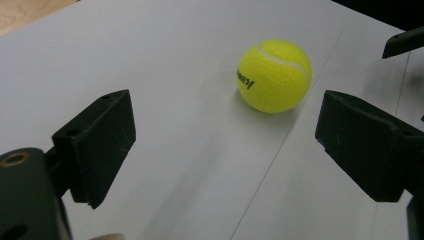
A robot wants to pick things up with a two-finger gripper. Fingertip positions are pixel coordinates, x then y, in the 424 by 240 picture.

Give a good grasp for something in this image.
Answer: [[228, 60], [315, 102]]

